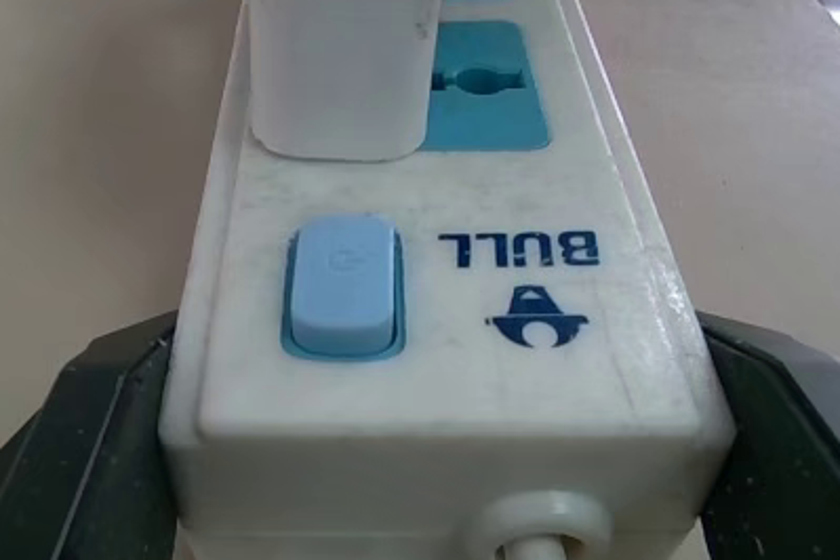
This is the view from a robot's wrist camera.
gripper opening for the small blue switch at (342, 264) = 1.1 centimeters
